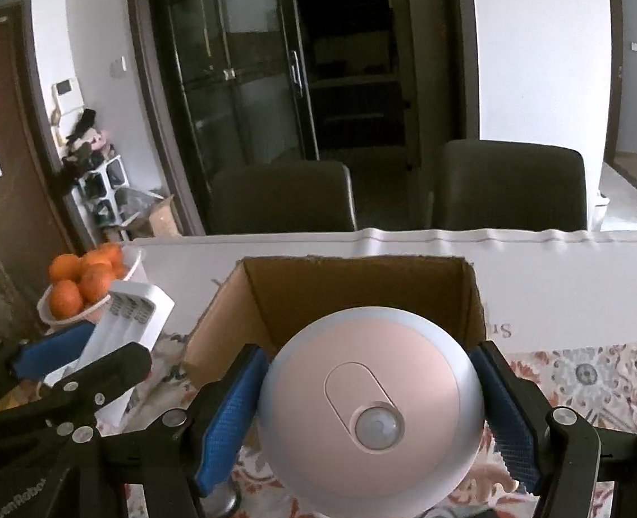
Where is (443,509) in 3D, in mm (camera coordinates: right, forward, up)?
(104, 239, -229)

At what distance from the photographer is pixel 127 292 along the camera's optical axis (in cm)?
16.8

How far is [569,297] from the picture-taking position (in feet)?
1.34

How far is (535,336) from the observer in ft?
1.23

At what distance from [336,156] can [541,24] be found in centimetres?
116.0

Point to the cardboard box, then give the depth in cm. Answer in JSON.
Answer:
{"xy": [357, 297], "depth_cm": 34.3}

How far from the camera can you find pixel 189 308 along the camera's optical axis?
563mm

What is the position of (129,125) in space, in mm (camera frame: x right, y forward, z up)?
(-1069, 1613, 718)

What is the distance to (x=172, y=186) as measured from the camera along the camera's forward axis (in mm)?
1776

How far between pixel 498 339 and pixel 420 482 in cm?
37.5

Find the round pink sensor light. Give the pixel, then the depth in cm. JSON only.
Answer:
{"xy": [370, 409], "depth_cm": 8.2}

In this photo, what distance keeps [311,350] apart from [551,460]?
0.228 feet

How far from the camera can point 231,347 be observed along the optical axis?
336mm

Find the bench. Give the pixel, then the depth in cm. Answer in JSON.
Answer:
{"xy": [586, 275], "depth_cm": 43.4}

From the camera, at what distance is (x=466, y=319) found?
0.973 ft

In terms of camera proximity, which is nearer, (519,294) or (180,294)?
(519,294)

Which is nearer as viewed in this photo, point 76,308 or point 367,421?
point 367,421

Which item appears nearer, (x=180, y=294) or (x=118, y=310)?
(x=118, y=310)

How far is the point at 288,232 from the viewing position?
28.25 inches

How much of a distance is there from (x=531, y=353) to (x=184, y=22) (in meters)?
1.88

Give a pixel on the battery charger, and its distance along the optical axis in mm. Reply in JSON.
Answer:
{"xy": [129, 325], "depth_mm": 161}
